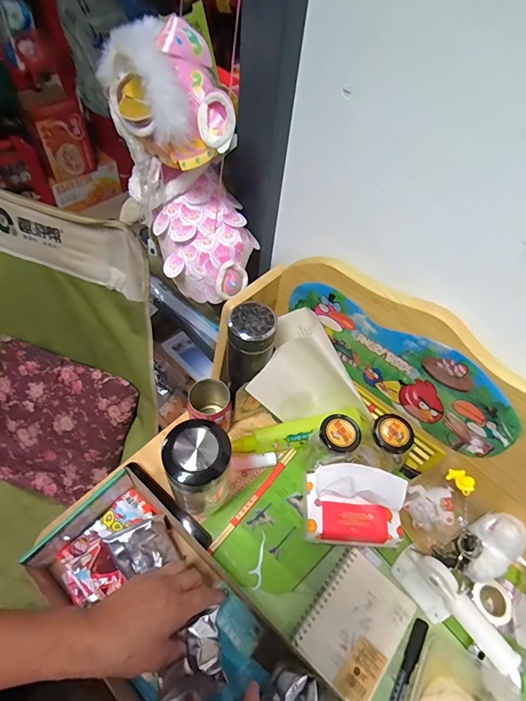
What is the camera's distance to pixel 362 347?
54.5 centimetres

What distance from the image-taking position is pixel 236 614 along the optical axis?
463 millimetres

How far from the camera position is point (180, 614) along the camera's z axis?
37.7 centimetres

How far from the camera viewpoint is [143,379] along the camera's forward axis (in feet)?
2.98

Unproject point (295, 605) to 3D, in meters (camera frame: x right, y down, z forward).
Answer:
(0.041, 0.324, 0.500)

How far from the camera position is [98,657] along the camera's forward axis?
33.7 centimetres

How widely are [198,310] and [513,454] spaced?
2.672 feet

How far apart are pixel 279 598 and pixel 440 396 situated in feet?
1.08

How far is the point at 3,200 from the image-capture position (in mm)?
788

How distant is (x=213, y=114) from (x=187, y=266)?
0.17 meters

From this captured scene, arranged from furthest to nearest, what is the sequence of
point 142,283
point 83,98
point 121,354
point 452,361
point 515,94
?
point 83,98 → point 121,354 → point 142,283 → point 515,94 → point 452,361

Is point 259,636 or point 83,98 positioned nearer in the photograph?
point 259,636

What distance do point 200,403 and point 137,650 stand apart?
337mm

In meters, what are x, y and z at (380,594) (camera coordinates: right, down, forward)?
(0.154, 0.319, 0.515)

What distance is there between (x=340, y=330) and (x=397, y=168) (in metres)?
0.24

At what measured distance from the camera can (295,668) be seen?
0.42 m

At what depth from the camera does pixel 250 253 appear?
0.56 metres

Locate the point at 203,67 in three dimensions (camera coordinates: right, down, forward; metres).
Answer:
(-0.066, -0.311, 0.433)

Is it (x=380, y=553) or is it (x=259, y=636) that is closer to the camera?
(x=259, y=636)

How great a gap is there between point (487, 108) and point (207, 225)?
391 mm

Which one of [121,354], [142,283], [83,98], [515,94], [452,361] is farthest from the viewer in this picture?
[83,98]

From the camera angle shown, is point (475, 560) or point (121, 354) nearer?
point (475, 560)

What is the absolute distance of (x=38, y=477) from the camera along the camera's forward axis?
1.02 metres
